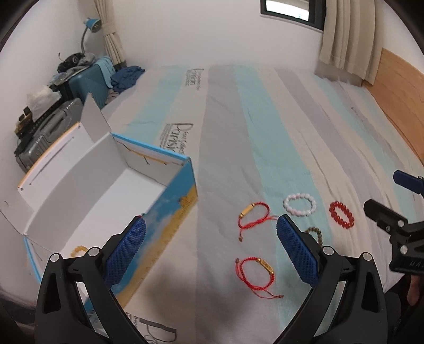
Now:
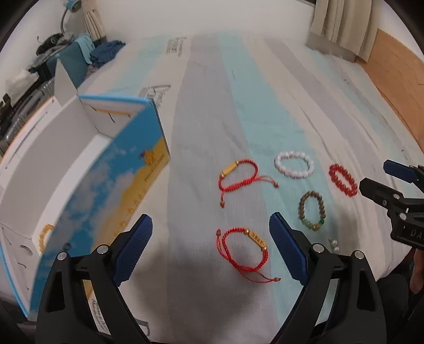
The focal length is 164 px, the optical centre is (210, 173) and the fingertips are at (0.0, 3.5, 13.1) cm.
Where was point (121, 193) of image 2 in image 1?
[162, 229]
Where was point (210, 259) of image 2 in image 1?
[230, 280]
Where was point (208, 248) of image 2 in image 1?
[229, 272]
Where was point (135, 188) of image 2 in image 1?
[172, 224]
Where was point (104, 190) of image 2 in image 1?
[152, 228]
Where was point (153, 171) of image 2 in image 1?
[185, 210]
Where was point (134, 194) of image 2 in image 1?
[170, 229]
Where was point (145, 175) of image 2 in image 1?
[179, 214]
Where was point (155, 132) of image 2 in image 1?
[189, 182]
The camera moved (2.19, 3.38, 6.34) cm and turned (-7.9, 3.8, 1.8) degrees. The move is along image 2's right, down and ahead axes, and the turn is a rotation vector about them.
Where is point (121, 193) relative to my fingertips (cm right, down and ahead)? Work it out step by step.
Same point in image 1: (162, 229)
Lens distortion: too large to triangulate
Depth ≈ 18.4 cm
Right of the camera ≈ -11.3 cm
Down from the camera ≈ 2.5 cm
From the fingertips = (right, down, depth) − fingertips = (-11.3, 2.5, 18.4) − (0.0, 3.5, 13.1) = (-11.3, -1.0, 5.3) cm
Between the fingers? no
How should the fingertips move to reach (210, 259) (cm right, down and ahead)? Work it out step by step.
Same point in image 1: (230, 280)
Lens distortion: too large to triangulate
Depth ≈ 19.2 cm
Right of the camera ≈ -0.1 cm
Down from the camera ≈ 11.1 cm
From the fingertips = (right, down, depth) − fingertips = (-0.1, 11.1, 19.2) − (0.0, 3.5, 13.1) = (-0.1, 7.6, 6.1) cm
Between the fingers? no
